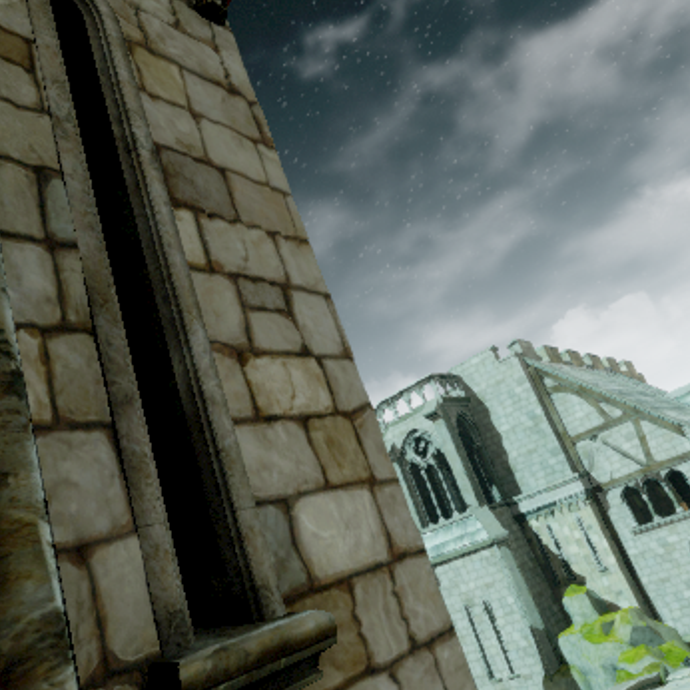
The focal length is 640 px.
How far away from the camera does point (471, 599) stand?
1104 inches

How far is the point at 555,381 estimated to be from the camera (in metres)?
30.7

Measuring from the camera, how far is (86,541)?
1.42m

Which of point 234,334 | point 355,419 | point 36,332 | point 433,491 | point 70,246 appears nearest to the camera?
point 36,332

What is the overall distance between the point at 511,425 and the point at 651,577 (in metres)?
8.45

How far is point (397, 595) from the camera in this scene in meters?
2.09

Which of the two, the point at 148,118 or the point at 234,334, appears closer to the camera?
the point at 234,334

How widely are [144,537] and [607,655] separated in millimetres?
26100

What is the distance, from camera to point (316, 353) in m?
2.39

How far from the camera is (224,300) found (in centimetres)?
215

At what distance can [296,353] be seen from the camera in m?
2.30

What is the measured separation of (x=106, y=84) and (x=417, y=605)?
2.14 metres

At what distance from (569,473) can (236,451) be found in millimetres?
30027

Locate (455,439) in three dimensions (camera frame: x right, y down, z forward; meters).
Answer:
(5.12, 4.38, 30.14)

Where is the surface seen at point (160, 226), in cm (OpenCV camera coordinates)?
(-61, -39, 207)

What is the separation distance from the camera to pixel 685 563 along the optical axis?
88.5 ft

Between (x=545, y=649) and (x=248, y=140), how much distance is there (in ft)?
90.6

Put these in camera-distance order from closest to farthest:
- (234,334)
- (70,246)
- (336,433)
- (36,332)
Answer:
(36,332), (70,246), (234,334), (336,433)

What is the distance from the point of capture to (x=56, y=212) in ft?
5.82

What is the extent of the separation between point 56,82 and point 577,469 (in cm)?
3066

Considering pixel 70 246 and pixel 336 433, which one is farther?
pixel 336 433

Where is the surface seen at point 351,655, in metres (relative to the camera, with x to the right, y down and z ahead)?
(0.02, 0.87, 1.82)

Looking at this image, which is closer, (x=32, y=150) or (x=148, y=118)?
(x=32, y=150)
